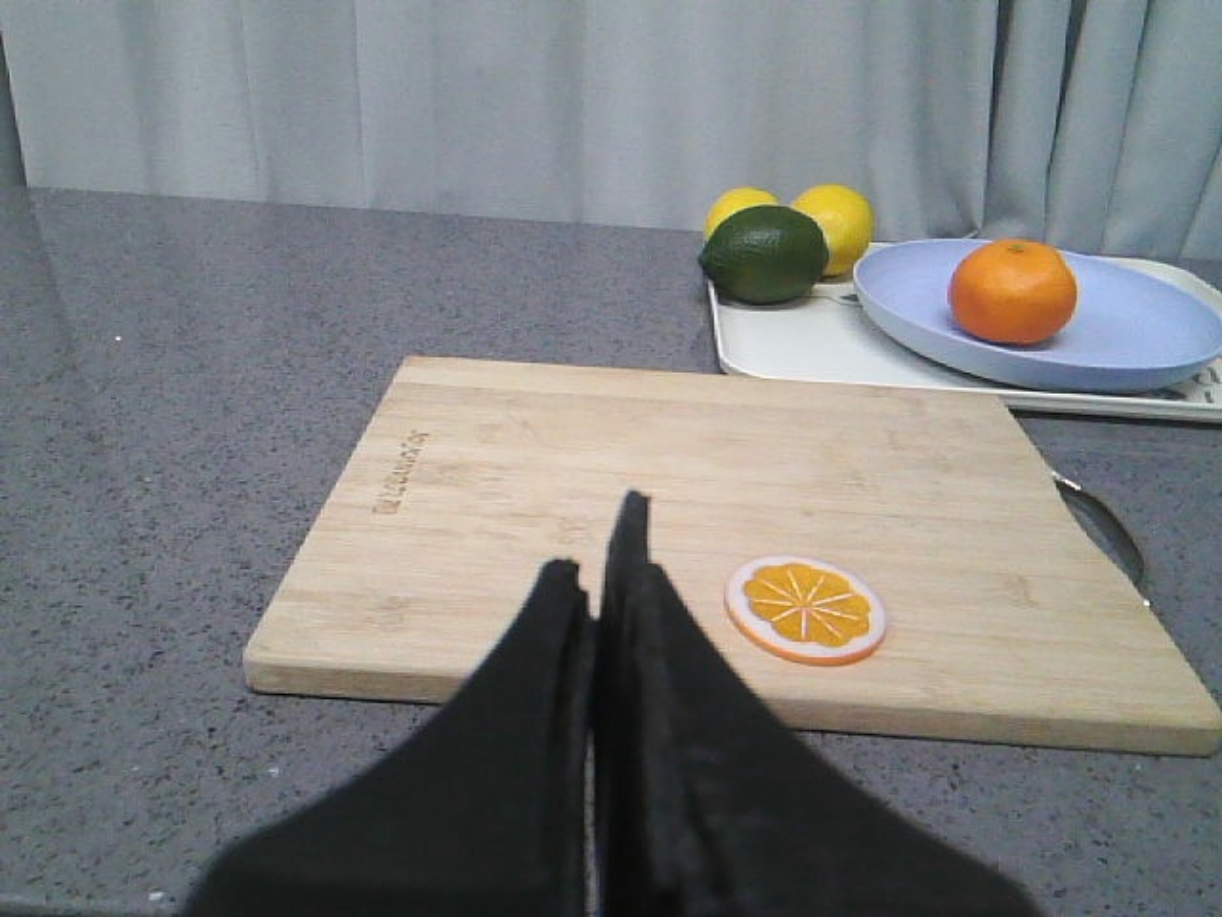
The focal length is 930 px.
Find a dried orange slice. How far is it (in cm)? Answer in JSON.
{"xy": [806, 608], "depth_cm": 34.5}
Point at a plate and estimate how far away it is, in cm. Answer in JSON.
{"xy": [1146, 335], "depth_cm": 62.2}
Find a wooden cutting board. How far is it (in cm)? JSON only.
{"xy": [573, 478], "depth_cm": 42.2}
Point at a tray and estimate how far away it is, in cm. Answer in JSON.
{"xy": [802, 344], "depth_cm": 60.4}
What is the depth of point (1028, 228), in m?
0.805
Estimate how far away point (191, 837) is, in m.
0.272
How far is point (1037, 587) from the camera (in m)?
0.371
